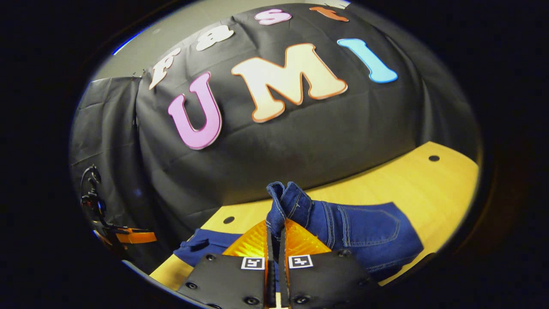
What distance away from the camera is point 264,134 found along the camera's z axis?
0.355 metres

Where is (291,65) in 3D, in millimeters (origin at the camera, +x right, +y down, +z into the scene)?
(43, -270, 275)

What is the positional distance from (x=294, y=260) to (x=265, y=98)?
352mm

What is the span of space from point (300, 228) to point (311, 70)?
0.380 metres

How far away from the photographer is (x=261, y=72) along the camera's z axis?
0.284 meters

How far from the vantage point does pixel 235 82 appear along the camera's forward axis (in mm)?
299

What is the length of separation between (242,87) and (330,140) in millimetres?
286

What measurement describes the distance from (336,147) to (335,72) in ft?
0.813

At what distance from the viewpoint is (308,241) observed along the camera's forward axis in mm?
86

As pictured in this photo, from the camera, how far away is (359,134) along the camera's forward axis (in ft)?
1.143

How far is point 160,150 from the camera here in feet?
1.262

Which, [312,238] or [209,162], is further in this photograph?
[209,162]

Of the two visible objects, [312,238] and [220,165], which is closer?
[312,238]

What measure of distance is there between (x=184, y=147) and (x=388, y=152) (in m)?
0.714

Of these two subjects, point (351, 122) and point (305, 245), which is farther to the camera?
point (351, 122)

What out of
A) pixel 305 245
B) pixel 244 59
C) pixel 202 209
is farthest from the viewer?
pixel 202 209

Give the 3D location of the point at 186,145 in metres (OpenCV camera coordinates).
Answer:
(-0.291, -0.045, 0.380)

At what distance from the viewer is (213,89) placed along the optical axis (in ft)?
1.001

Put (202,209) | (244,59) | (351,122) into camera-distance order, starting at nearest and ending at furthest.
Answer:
(244,59)
(351,122)
(202,209)

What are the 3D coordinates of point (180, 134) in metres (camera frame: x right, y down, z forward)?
(-0.304, -0.086, 0.357)

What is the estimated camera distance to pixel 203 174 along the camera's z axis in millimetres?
420

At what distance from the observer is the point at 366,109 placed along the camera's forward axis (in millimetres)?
320

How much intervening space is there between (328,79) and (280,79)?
130 millimetres
